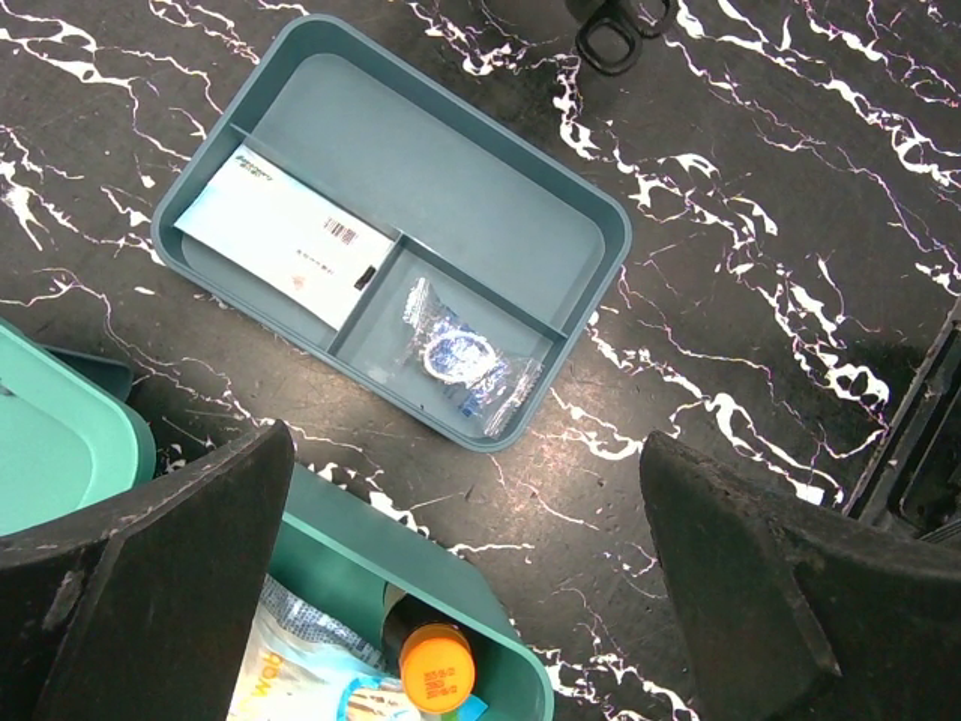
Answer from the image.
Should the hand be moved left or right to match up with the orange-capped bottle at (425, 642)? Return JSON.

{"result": "left"}

